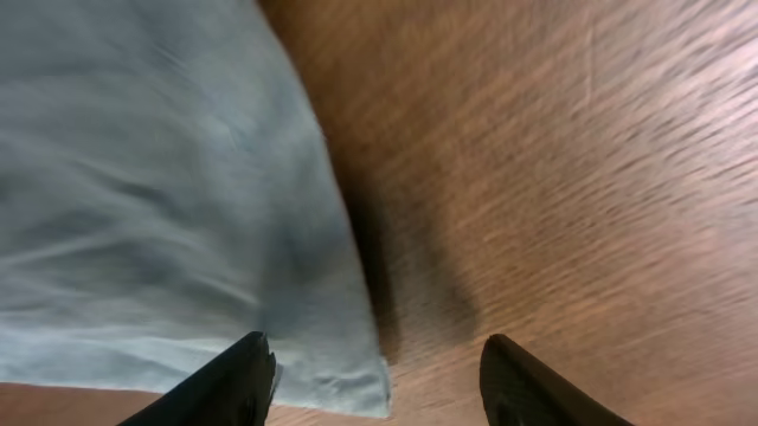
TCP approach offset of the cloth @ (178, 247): 0.4 inches
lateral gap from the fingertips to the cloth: 1.9 inches to the left
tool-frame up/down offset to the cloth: 1.0 inches up
